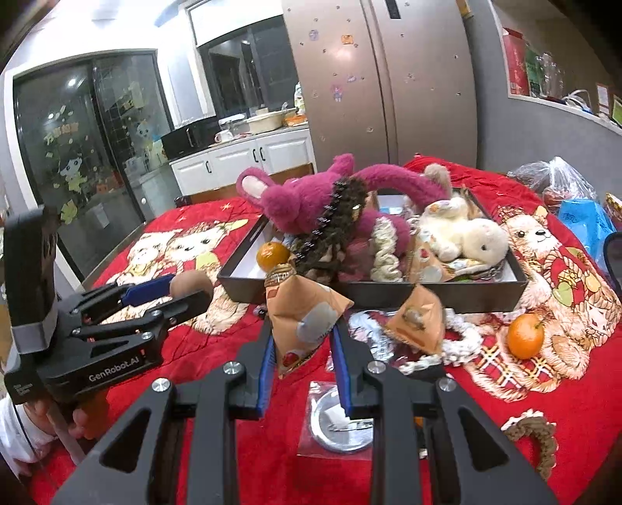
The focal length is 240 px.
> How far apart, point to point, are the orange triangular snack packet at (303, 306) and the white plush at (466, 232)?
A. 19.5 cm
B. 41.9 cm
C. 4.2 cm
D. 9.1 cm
A
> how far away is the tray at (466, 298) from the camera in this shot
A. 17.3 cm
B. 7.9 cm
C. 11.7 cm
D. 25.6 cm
A
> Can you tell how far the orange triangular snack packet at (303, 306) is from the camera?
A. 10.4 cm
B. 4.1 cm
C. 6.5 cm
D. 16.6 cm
A
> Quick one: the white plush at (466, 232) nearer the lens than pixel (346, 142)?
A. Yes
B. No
A
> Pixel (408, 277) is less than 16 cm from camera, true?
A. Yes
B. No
B
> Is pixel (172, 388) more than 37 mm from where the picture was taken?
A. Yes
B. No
A
